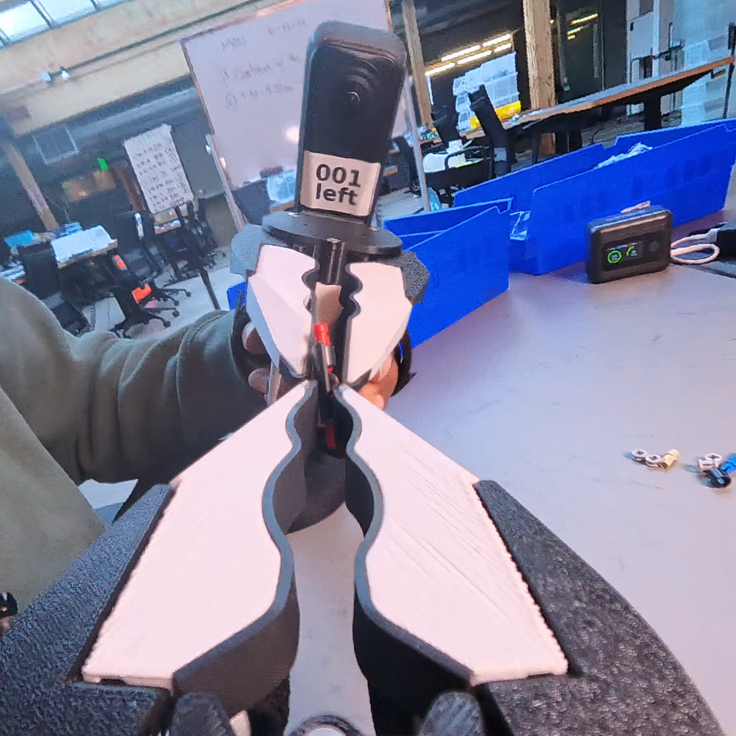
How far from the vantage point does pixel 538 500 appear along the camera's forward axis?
0.281 meters

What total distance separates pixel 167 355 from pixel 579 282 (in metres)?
0.457

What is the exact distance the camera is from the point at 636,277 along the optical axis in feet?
1.875

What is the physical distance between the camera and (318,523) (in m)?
0.311

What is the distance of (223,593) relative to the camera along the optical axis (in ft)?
0.224

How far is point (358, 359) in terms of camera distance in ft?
0.546

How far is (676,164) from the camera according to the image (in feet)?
2.190

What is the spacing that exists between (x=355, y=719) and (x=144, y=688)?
167 mm

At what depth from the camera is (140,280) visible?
4.573m

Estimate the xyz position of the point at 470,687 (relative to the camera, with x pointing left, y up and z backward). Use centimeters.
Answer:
(-1.3, -4.1, -5.8)

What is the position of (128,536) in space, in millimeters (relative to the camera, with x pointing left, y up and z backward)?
(41, -29, -78)

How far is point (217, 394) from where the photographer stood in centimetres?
36.9

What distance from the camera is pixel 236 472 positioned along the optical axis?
3.73 inches

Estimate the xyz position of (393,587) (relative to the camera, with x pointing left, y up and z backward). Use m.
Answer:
(-0.004, -0.034, -0.071)
